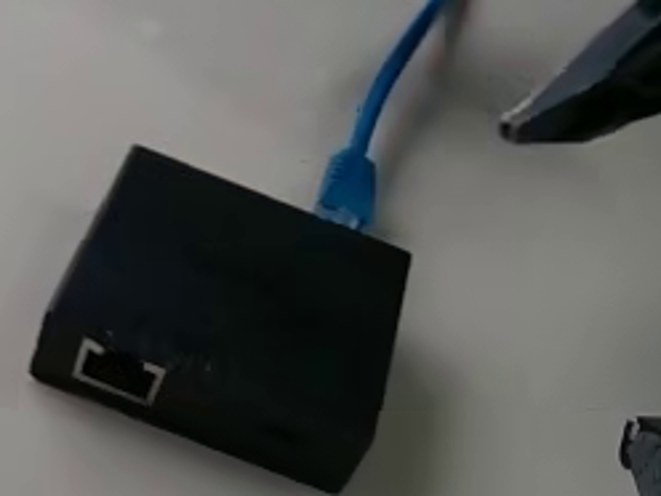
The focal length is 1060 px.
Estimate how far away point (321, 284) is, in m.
0.190
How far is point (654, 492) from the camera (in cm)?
9.6
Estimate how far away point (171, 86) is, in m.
0.235
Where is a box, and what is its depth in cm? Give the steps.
Location: (230, 318)
Opposite edges: (72, 256), (385, 379)
Size in pixels = √((385 − 72)² + (379 − 256)²) = 336 px
Real size ≈ 5.7 cm
Depth = focal length × real size ÷ size in pixels = 1060 × 5.7 ÷ 336 = 18.0 cm
